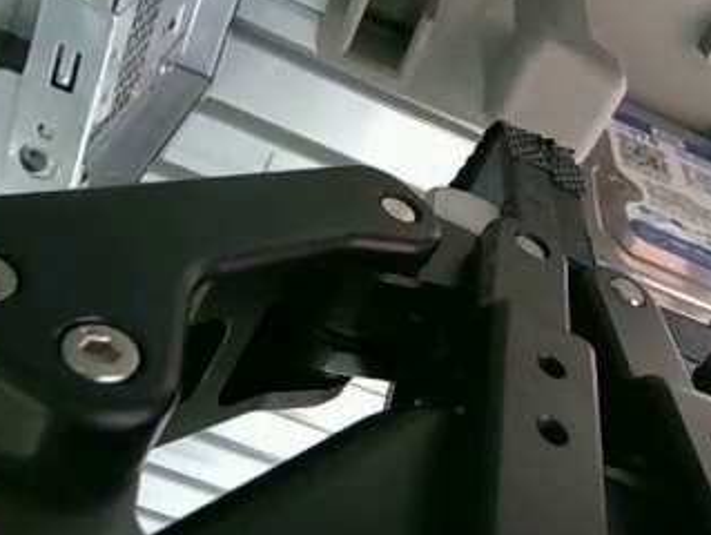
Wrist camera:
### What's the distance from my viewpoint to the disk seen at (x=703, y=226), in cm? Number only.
28.6

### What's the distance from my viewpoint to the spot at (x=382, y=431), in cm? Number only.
8.5

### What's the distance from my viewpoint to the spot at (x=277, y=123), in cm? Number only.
39.9

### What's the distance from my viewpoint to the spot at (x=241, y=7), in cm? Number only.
37.1

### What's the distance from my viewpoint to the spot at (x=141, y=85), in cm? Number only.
33.3

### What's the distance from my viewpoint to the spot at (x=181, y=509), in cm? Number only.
55.2

